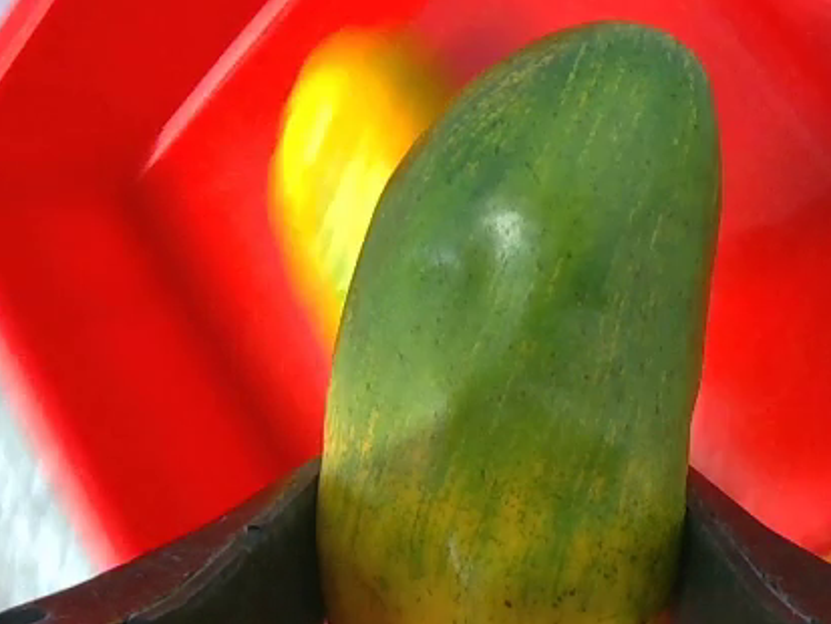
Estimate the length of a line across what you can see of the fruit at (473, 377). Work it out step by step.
True size ≈ 5.5 cm
Endpoints: (335, 361), (692, 403)
Size in the image = √((692 − 335)² + (403 − 361)²) = 359 px
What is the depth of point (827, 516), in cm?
25.4
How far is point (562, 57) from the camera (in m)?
0.12
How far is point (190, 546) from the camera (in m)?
0.10
